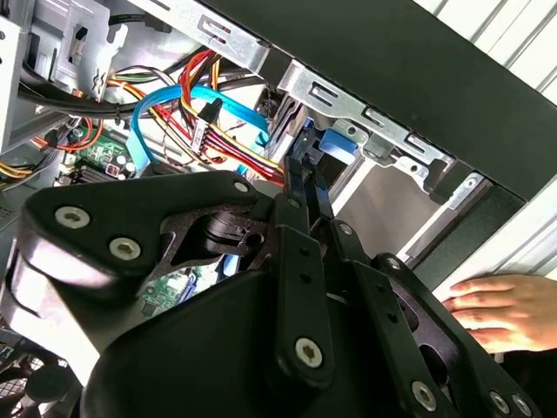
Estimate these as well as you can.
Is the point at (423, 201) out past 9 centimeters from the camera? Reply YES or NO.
YES.
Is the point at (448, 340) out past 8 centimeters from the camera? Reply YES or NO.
YES.
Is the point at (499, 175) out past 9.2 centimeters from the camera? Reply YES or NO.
YES.
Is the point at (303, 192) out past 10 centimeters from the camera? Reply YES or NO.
YES.
